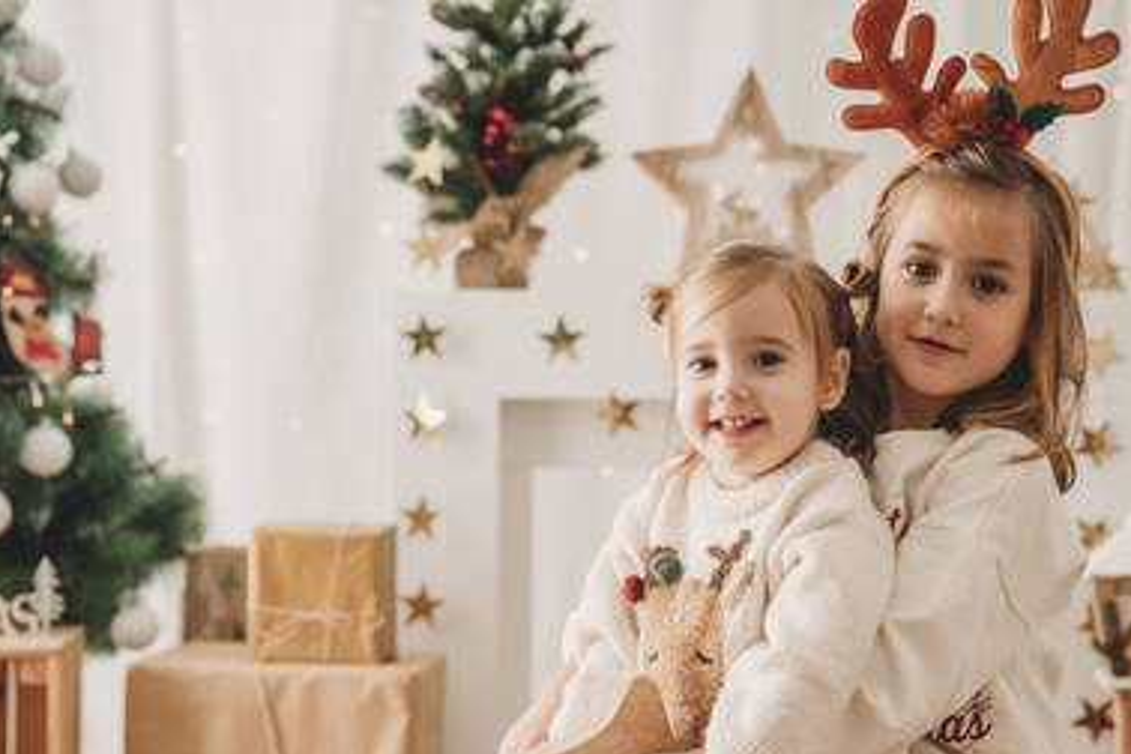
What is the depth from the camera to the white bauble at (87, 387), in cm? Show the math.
Edge pixels: (67, 390), (112, 386)
True size parallel to the image plane ≈ 8.7 cm
Apparent size = √((112 − 67)² + (390 − 386)²) = 45 px
Focal length ≈ 1360 px
Distance from the camera = focal length × true size ÷ apparent size = 1360 × 8.7 ÷ 45 = 262.9 cm
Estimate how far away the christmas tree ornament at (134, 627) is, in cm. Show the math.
Edge pixels: (111, 627), (159, 627)
True size parallel to the image plane ≈ 8.9 cm
Apparent size = 159 − 111 = 48 px
Distance from the camera = focal length × true size ÷ apparent size = 1360 × 8.9 ÷ 48 = 252.2 cm
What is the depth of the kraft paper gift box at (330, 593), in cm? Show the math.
Edge pixels: (247, 593), (396, 593)
True size parallel to the image plane ≈ 25.6 cm
Apparent size = 396 − 247 = 149 px
Distance from the camera = focal length × true size ÷ apparent size = 1360 × 25.6 ÷ 149 = 233.7 cm
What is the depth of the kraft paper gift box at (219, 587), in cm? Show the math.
Edge pixels: (216, 545), (213, 642)
True size parallel to the image plane ≈ 18.9 cm
Apparent size = √((216 − 213)² + (642 − 545)²) = 97 px
Distance from the camera = focal length × true size ÷ apparent size = 1360 × 18.9 ÷ 97 = 265.0 cm
